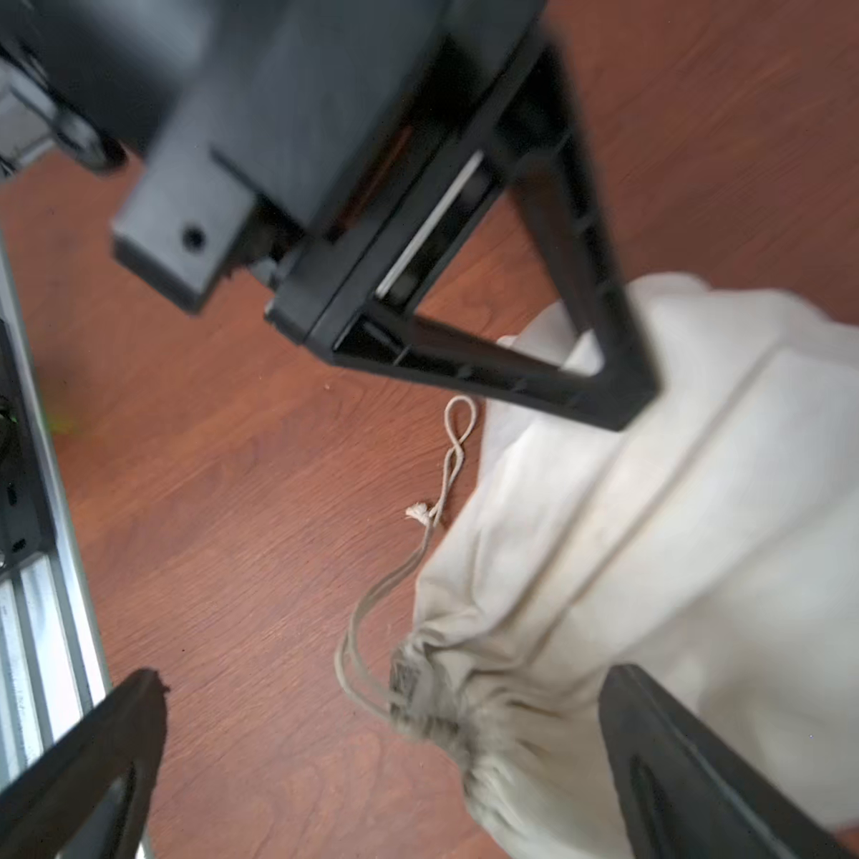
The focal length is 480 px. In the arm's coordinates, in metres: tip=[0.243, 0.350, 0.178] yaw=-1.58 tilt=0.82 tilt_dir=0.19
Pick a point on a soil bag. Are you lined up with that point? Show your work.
Soil bag: at (767, 535)
Where the gripper would land if it went straight down: (428, 666)
Error right in the picture: about 0.088 m
Error up in the picture: about 0.032 m
Picture right, in the arm's axes = (cos(yaw), sin(yaw)) = (cos(-1.58), sin(-1.58)) = (-0.009, -1.000)
Picture up, in the arm's axes = (-sin(yaw), cos(yaw)) = (1.000, -0.009)
Move = error right * picture right + error up * picture up = 0.088 * (-0.009, -1.000) + 0.032 * (1.000, -0.009) = (0.031, -0.088) m
Target = tip + move = (0.243, 0.350) + (0.031, -0.088) = (0.274, 0.262) m
Distance to move = sqrt(0.031^2 + (-0.088)^2) = 0.093 m
Lined up (within 0.02 m)? 0.093 >= 0.02, so no
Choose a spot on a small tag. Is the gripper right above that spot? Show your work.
Small tag: at (420, 513)
Where the gripper would land if it went straight down: (428, 666)
Error right in the picture: about -0.020 m
Error up in the picture: about 0.061 m
Picture right, in the arm's axes = (cos(yaw), sin(yaw)) = (cos(-1.58), sin(-1.58)) = (-0.009, -1.000)
Picture up, in the arm's axes = (-sin(yaw), cos(yaw)) = (1.000, -0.009)
Move = error right * picture right + error up * picture up = -0.020 * (-0.009, -1.000) + 0.061 * (1.000, -0.009) = (0.061, 0.019) m
Target = tip + move = (0.243, 0.350) + (0.061, 0.019) = (0.304, 0.369) m
Distance to move = sqrt(0.061^2 + 0.019^2) = 0.064 m
Lined up (within 0.02 m)? 0.064 >= 0.02, so no
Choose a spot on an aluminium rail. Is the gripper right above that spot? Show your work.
Aluminium rail: at (35, 628)
Where the gripper would land if it went straight down: (428, 666)
Error right in the picture: about -0.267 m
Error up in the picture: about 0.001 m
Picture right, in the arm's axes = (cos(yaw), sin(yaw)) = (cos(-1.58), sin(-1.58)) = (-0.009, -1.000)
Picture up, in the arm's axes = (-sin(yaw), cos(yaw)) = (1.000, -0.009)
Move = error right * picture right + error up * picture up = -0.267 * (-0.009, -1.000) + 0.001 * (1.000, -0.009) = (0.003, 0.267) m
Target = tip + move = (0.243, 0.350) + (0.003, 0.267) = (0.246, 0.617) m
Distance to move = sqrt(0.003^2 + 0.267^2) = 0.267 m
Lined up (within 0.02 m)? 0.267 >= 0.02, so no
